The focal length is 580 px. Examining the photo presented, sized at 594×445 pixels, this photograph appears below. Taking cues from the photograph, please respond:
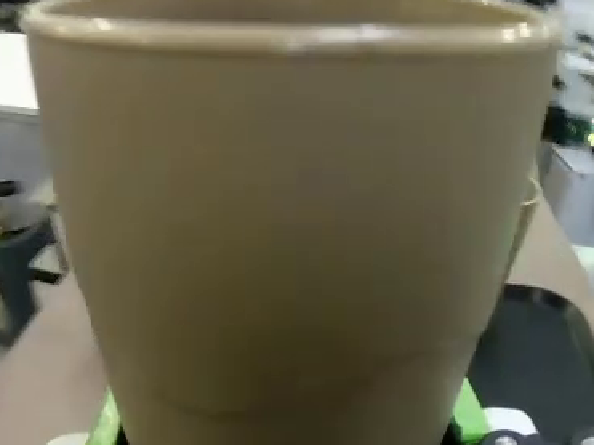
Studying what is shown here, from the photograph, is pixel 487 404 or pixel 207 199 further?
pixel 487 404

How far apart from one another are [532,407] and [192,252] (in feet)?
1.596

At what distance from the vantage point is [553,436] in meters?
0.436

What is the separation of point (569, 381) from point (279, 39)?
54.2 cm

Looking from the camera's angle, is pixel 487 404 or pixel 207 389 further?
pixel 487 404

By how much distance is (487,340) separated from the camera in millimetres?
542

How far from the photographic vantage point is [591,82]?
2245 mm

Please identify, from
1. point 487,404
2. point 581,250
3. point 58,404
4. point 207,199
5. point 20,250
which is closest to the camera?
point 207,199

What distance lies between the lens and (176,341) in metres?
0.070

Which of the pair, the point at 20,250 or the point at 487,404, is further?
the point at 20,250

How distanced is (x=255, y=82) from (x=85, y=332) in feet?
1.663

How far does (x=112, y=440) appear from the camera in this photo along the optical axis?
10.4 cm

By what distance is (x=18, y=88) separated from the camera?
109.4 cm

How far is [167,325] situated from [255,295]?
1.3 cm

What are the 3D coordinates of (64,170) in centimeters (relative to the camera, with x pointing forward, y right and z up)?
(6.6, -2.8, 0.6)

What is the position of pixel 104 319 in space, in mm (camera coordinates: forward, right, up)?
(77, -27, -14)

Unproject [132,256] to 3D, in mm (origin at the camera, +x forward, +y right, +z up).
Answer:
(66, -19, -4)

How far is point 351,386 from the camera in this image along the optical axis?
73 millimetres

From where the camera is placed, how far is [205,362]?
7.1 cm

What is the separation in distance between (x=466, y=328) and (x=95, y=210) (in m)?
0.052

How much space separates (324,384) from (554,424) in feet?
1.511

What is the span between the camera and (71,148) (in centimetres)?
6.3

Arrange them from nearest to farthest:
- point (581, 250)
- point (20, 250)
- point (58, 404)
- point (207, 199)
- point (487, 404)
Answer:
1. point (207, 199)
2. point (58, 404)
3. point (487, 404)
4. point (581, 250)
5. point (20, 250)
